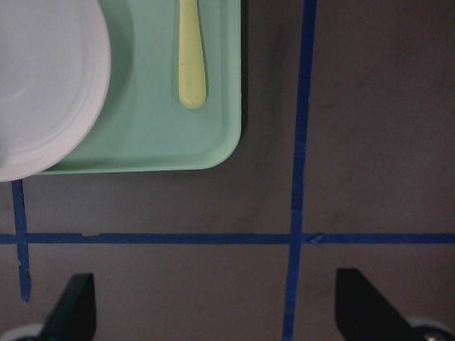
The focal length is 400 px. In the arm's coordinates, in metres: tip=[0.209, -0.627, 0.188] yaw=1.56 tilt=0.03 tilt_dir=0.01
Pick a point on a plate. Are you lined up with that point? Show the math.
Plate: pixel (47, 50)
Going straight down, the gripper lands at: (198, 177)
Offset right in the picture ≈ -0.118 m
Offset up in the picture ≈ 0.107 m
Picture right, in the arm's axes = (cos(yaw), sin(yaw)) = (cos(1.56), sin(1.56)) = (0.011, 1.000)
Picture up, in the arm's axes = (-sin(yaw), cos(yaw)) = (-1.000, 0.011)
Move = offset right × picture right + offset up × picture up = -0.118 × (0.011, 1.000) + 0.107 × (-1.000, 0.011) = (-0.108, -0.117) m
New position = tip + move = (0.209, -0.627) + (-0.108, -0.117) = (0.101, -0.744) m
Distance to move = √((-0.108)² + (-0.117)²) = 0.159 m
Lined up (within 0.02 m)? 0.159 ≥ 0.02, so no
